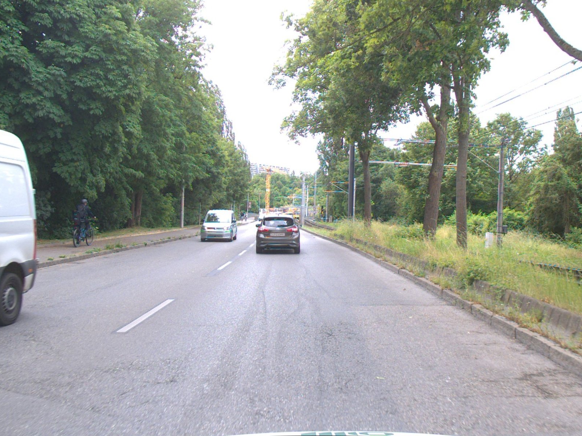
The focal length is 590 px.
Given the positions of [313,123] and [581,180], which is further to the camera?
[581,180]

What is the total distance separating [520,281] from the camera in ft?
29.6

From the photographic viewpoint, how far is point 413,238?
20.2 metres

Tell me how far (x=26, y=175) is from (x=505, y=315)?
7.20 meters

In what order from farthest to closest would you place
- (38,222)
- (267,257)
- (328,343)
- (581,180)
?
(581,180) → (267,257) → (38,222) → (328,343)

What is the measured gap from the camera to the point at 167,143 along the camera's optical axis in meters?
35.3

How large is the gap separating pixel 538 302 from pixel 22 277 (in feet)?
23.8

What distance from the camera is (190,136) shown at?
4600cm

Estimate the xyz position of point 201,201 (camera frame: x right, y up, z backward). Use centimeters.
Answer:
(-893, 160, -5932)

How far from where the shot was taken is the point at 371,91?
72.7ft

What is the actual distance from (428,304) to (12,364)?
6723 millimetres

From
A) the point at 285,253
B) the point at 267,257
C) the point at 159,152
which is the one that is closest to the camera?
the point at 267,257

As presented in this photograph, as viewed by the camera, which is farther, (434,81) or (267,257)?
(267,257)

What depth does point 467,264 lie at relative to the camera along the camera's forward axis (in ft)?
37.2

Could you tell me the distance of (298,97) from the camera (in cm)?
3079

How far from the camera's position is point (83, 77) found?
22.6 m

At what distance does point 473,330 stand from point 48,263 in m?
6.43

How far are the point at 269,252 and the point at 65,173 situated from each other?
8678mm

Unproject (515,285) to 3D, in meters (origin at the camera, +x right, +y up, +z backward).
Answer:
(3.63, -1.04, -9.33)

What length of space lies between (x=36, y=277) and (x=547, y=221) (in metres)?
39.2

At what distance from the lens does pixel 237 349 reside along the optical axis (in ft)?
22.3

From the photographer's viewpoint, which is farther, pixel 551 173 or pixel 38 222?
pixel 551 173

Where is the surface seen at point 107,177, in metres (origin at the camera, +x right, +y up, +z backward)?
(-8.99, 1.91, -29.25)
